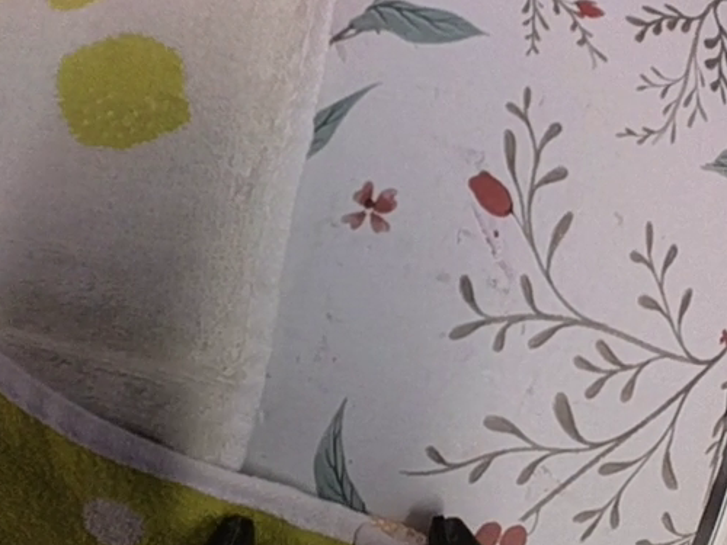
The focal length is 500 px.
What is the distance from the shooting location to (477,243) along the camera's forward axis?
0.331ft

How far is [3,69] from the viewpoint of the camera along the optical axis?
10.1 centimetres

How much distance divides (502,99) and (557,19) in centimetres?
3.0

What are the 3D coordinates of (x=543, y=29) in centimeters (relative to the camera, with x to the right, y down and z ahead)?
(4.4, -6.0, 10.7)

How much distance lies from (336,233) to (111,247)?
0.161 ft

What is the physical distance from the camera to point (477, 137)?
4.06 inches

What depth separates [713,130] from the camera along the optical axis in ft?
0.350

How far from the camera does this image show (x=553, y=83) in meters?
0.105

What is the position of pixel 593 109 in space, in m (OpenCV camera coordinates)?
(0.055, -0.039, 0.105)

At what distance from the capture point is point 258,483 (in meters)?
0.093

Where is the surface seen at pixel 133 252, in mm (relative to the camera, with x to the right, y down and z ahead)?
(-49, -5, 98)

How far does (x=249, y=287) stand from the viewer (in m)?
0.098

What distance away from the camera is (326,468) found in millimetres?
95

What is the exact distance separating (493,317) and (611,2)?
0.092 metres

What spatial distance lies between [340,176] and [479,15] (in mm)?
53

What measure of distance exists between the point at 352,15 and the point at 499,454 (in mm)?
103

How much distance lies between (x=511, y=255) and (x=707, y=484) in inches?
3.18

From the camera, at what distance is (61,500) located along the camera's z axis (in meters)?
0.087
